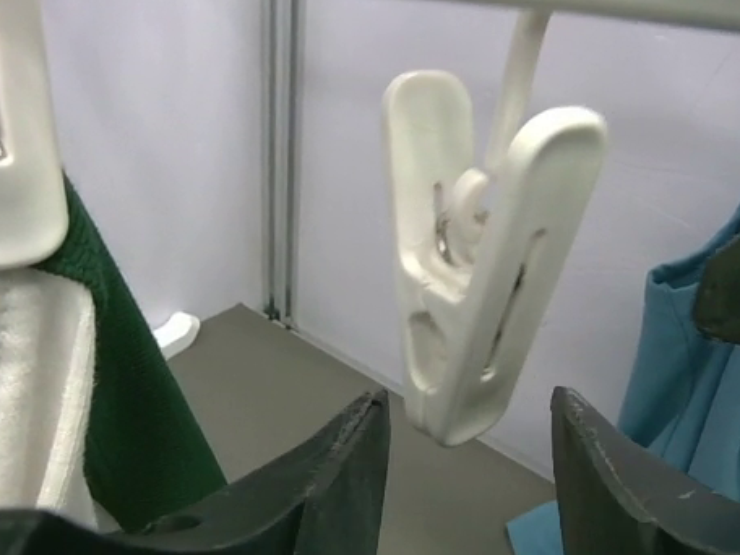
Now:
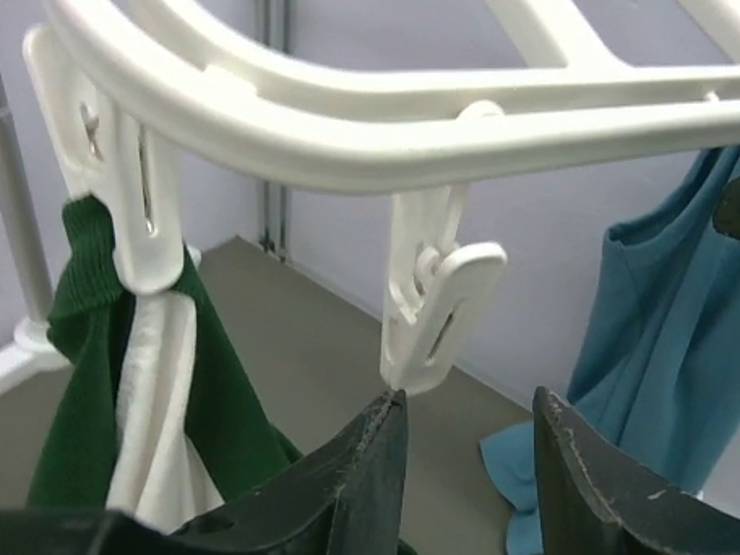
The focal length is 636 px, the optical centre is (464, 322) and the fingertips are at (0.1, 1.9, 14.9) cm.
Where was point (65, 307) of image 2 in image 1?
out of view
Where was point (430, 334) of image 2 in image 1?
[488, 321]
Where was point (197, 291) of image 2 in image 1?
[94, 273]
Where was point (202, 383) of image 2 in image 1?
[115, 439]
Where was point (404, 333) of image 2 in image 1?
[445, 327]
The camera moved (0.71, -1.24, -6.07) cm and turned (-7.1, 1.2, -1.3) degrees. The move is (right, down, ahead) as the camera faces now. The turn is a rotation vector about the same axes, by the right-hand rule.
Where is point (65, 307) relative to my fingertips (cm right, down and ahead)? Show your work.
Match in image 1: out of view, so can't triangulate
Depth by eye ≈ 13.4 cm
Right of the camera = (x − centre x) × depth / focal length = (65 − 464) × 13.4 / 636 = -8.4 cm
Down from the camera = (y − centre y) × depth / focal length = (307 − 322) × 13.4 / 636 = -0.3 cm
Offset = (right, down, depth) − fingertips = (-8.4, -0.3, 13.4) − (0.1, 1.9, 14.9) = (-8.5, -2.2, -1.5) cm
Between the fingers? no
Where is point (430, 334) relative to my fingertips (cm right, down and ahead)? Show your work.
Match in image 1: (488, 321)
Lens distortion: small
Corrected for the turn = (488, 321) rotated by (7.1, -1.2, 1.3) degrees = (476, 242)
Shift in y = 242 − 334 = -92 px
Pixels from centre = 242 − 322 = -80 px
Depth = (focal length × move down − pixels from centre × move ahead) / shift = (636 × (-1.24) − (-80) × (-6.07)) / (-92) = (-788.64 − 485.6) / (-92) = -1274.24 / (-92) = 13.9 cm
Right of the camera = (x − centre x) × depth / focal length = (430 − 464) × 13.9 / 636 = -0.7 cm
Down from the camera = (y − centre y) × depth / focal length = (334 − 322) × 13.9 / 636 = 0.3 cm
Offset = (right, down, depth) − fingertips = (-0.7, 0.3, 13.9) − (0.1, 1.9, 14.9) = (-0.8, -1.6, -1.0) cm
Between the fingers? no
